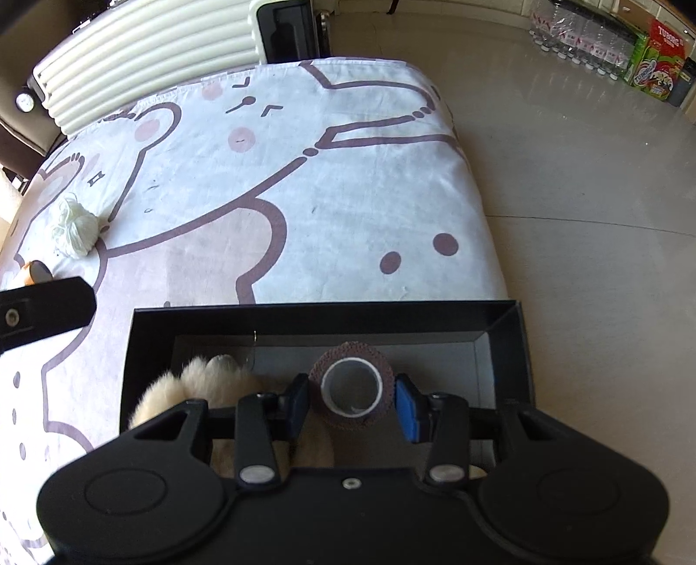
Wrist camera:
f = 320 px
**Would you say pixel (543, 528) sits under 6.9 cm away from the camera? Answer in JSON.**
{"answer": true}

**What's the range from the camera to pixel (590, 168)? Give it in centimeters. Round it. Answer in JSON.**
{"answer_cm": 50}

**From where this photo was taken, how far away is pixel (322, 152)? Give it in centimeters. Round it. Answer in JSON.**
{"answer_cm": 27}

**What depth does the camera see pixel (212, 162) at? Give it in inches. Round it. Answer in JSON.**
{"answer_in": 11}

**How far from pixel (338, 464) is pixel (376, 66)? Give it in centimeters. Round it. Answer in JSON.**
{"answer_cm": 42}

